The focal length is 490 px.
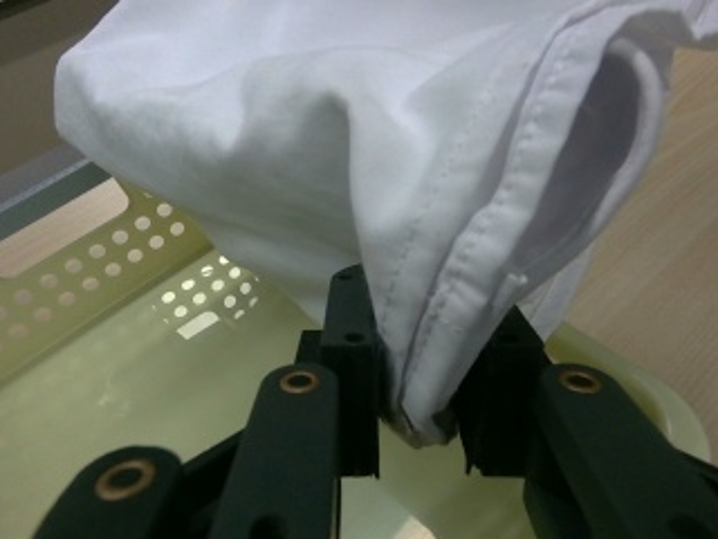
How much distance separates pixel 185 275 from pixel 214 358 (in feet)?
0.242

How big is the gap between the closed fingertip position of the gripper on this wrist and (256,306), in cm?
17.9

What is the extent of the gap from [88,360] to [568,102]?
290mm

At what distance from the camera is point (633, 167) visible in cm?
7.0

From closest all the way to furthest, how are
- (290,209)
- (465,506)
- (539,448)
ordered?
1. (539,448)
2. (290,209)
3. (465,506)

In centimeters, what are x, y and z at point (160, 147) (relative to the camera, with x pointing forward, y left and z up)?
(13.8, 5.6, 3.4)

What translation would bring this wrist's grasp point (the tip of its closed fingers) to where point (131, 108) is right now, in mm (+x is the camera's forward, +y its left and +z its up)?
(36, 81, 57)

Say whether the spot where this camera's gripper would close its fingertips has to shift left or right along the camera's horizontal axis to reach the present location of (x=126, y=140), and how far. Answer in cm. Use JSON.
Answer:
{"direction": "left", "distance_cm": 8.6}

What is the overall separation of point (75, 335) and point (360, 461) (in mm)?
272

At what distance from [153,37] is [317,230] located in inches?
4.73

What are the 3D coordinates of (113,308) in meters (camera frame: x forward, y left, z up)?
(0.301, 0.150, -0.024)

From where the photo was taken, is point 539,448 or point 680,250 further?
point 680,250

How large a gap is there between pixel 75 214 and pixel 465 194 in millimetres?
416

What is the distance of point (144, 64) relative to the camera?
17.2 cm

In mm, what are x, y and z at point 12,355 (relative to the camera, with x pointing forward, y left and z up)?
(280, 197, -49)

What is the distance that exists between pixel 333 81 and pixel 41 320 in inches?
10.60

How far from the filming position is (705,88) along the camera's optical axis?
318mm

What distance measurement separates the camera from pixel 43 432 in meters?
0.251

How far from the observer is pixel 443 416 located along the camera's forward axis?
3.35 inches

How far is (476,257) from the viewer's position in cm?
6.8

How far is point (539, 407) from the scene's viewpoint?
0.071 metres

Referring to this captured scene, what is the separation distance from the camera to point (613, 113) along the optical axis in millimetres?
69

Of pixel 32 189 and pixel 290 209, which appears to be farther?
pixel 32 189

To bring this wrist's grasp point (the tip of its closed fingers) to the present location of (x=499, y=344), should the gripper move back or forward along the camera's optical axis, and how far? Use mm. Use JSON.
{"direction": "back", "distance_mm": 36}

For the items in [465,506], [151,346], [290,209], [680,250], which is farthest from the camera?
[151,346]

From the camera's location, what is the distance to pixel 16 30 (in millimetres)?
1243

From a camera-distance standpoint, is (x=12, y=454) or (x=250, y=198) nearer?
(x=250, y=198)
